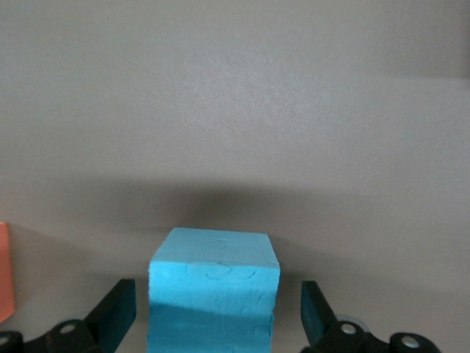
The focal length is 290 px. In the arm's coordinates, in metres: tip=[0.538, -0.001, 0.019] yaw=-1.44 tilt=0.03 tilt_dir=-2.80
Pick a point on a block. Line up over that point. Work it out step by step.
Block: at (214, 279)
Spot straight below the gripper: (219, 287)
Error right in the image ≈ 0.000 m
Error up in the image ≈ 0.021 m
Image right, in the arm's axes = (cos(yaw), sin(yaw)) = (cos(-1.44), sin(-1.44)) = (0.130, -0.991)
Image up, in the arm's axes = (-sin(yaw), cos(yaw)) = (0.991, 0.130)
Move = error right * image right + error up * image up = 0.000 * (0.130, -0.991) + 0.021 * (0.991, 0.130) = (0.021, 0.003) m
Target = tip + move = (0.538, -0.001) + (0.021, 0.003) = (0.559, 0.002) m
Length of the move = sqrt(0.021^2 + 0.003^2) = 0.021 m
Lined up to begin with (within 0.02 m)? 0.021 >= 0.02, so no
